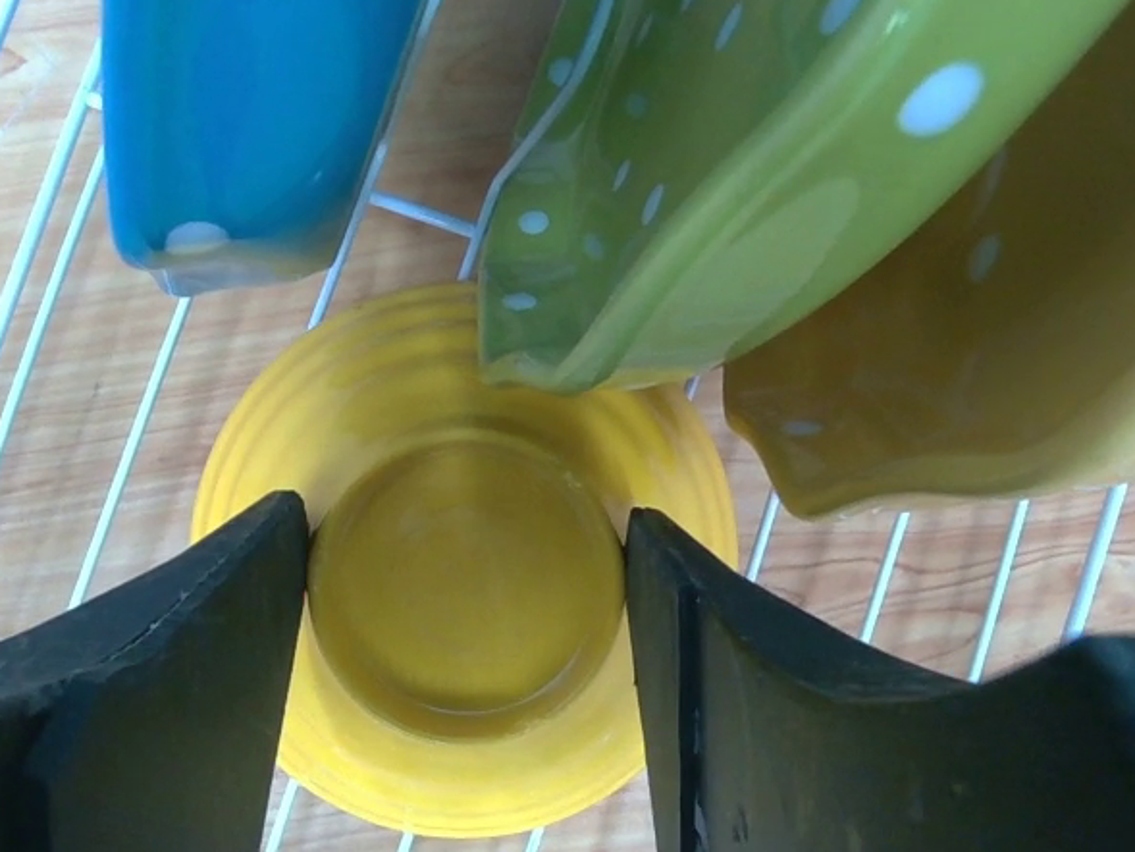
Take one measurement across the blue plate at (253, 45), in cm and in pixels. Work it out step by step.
True size ≈ 2.7 cm
Opposite edges: (105, 127), (384, 127)
Apparent size = 384 − 105 = 279 px
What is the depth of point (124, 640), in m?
0.083
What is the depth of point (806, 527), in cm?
22.4
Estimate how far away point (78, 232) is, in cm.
21.9
